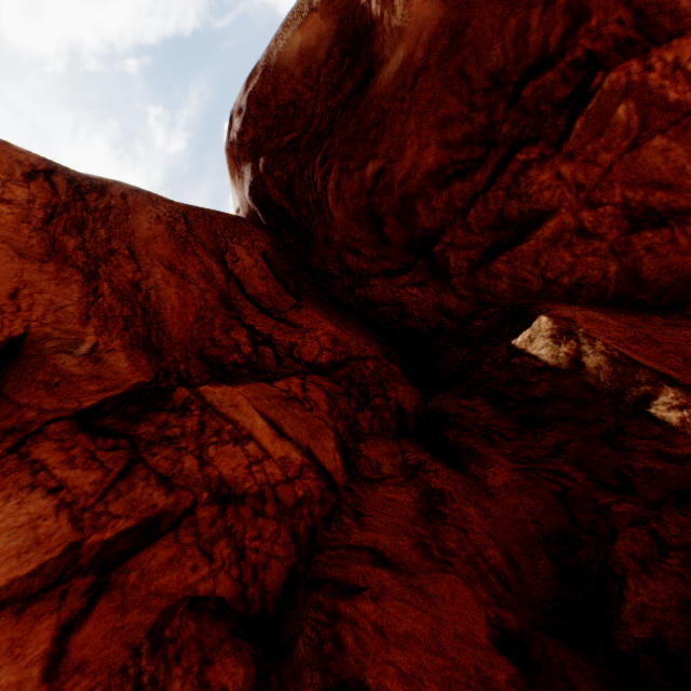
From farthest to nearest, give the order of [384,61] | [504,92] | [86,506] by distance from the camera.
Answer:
[384,61] → [504,92] → [86,506]

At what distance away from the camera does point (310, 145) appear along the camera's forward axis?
1021 cm

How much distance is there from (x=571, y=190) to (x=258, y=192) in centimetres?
899

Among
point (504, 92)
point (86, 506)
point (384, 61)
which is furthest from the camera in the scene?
point (384, 61)

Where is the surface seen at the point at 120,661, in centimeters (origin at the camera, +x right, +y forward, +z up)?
(-217, 333, -304)

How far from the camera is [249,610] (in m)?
4.04

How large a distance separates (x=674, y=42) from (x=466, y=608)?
838cm

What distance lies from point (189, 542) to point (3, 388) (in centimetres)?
380

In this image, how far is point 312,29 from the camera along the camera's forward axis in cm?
950

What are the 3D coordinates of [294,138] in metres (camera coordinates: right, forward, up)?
(-1.59, 10.73, 6.42)

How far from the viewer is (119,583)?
3.71 metres

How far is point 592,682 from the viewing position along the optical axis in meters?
3.60

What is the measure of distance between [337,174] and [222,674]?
394 inches

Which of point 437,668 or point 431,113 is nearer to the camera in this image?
point 437,668

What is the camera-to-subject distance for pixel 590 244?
707cm

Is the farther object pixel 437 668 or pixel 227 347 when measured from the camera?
pixel 227 347

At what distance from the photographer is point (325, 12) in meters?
9.14

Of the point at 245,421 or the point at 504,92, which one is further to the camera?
the point at 504,92

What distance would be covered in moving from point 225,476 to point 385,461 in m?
2.93

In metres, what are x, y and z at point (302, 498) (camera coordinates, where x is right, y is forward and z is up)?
(-0.66, 5.35, -2.36)

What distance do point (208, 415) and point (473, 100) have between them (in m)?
7.81

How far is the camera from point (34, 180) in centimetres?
753

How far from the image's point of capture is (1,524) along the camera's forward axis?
389 centimetres
